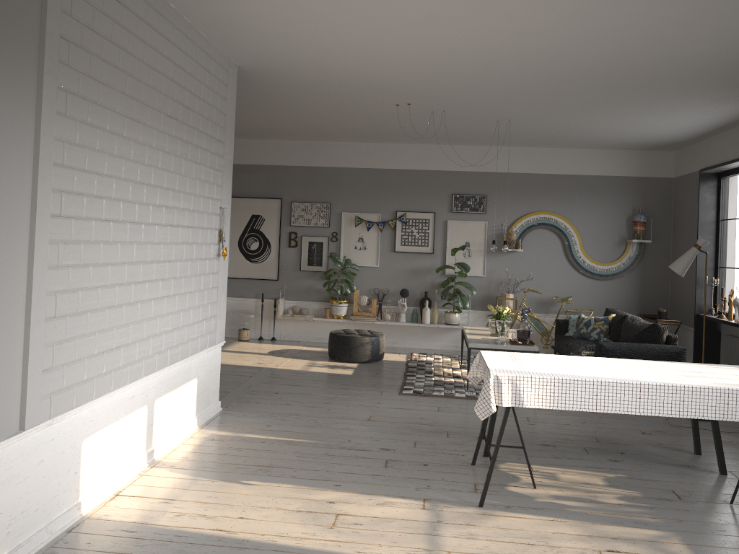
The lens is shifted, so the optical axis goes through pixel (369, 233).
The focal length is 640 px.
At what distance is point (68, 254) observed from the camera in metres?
3.11

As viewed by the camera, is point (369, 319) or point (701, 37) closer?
point (701, 37)

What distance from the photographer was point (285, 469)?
4.16 metres

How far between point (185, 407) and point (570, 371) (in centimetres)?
278

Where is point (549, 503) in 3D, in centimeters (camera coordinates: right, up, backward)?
(107, -160, -379)

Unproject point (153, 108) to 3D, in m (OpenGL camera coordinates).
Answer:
(-1.35, 0.78, -3.98)

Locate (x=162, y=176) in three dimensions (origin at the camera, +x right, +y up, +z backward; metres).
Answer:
(-1.34, 0.37, -4.12)

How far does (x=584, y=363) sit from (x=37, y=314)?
3.15 metres

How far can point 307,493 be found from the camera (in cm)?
377

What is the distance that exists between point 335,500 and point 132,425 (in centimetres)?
133

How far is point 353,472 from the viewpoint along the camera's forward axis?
4.15 m

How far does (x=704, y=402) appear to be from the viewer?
11.6 feet

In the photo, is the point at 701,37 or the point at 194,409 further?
the point at 194,409

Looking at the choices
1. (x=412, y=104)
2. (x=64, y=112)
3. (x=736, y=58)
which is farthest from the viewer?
(x=412, y=104)

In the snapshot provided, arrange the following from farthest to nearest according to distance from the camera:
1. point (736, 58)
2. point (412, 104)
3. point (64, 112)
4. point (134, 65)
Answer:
point (412, 104) > point (736, 58) > point (134, 65) > point (64, 112)

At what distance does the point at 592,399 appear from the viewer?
359cm

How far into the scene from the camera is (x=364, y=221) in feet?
31.1

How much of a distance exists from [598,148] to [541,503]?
641 cm

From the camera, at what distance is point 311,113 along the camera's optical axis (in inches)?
296

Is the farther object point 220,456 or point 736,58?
point 736,58

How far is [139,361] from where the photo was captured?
12.9 feet

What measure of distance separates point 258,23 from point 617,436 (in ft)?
14.1

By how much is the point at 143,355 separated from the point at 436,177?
614 centimetres
